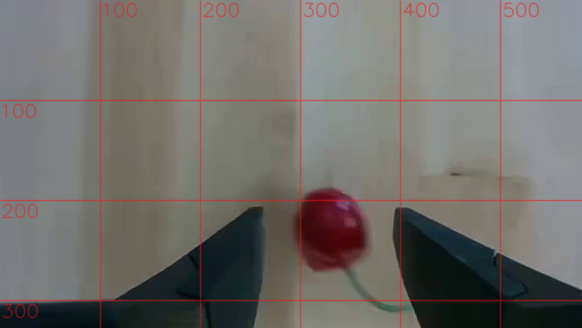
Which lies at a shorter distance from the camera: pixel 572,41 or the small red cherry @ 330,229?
The small red cherry @ 330,229.
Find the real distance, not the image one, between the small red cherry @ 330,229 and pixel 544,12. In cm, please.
It comes to 12.2 cm.
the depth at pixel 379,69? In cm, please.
13.4 cm.
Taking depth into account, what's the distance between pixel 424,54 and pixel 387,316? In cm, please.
It comes to 9.6 cm.
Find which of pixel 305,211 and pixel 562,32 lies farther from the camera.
Pixel 562,32 is further away.
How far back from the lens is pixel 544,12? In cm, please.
About 13.8 cm from the camera.
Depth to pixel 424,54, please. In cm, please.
Its depth is about 13.5 cm.
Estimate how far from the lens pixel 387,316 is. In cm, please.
Approximately 12.5 cm.
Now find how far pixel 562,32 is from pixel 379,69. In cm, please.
7.5 cm or so.
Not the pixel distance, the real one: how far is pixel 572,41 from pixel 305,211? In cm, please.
roughly 12.5 cm
